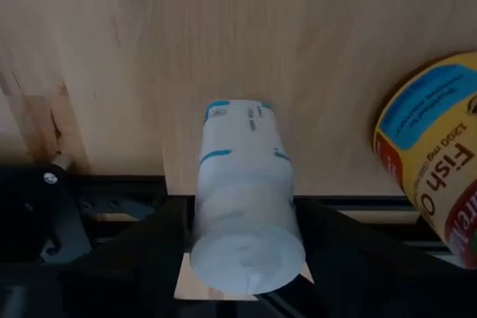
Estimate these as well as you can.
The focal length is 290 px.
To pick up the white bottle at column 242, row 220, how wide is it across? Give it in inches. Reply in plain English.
The real width of the white bottle at column 242, row 220 is roughly 1.4 in.
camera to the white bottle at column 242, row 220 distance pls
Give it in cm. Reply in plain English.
The range from the camera to the white bottle at column 242, row 220 is 8.8 cm.
